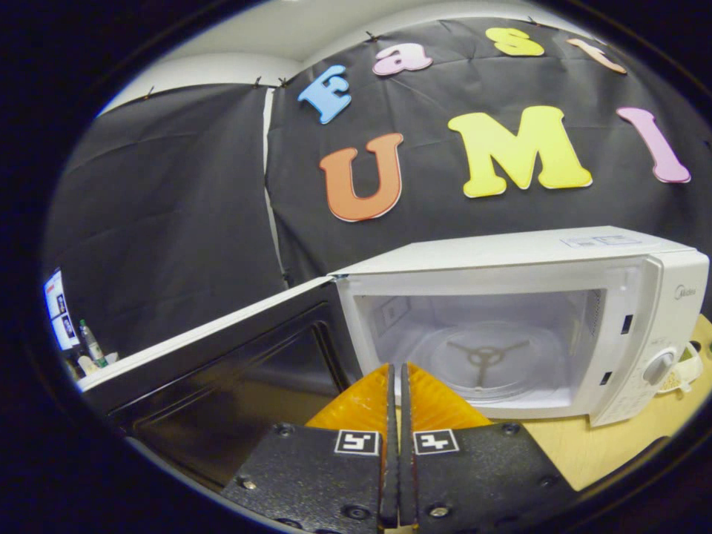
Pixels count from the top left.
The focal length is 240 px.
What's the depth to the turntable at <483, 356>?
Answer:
12.4 inches.
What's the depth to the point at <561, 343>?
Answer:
10.1 inches.
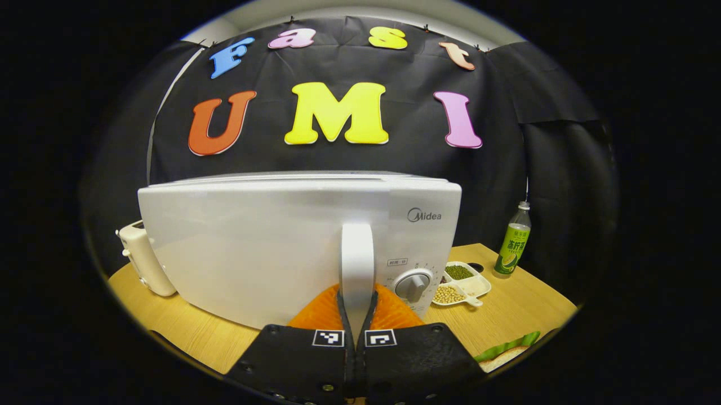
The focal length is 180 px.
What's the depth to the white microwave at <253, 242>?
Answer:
4.9 inches.
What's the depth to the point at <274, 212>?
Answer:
4.8 inches.
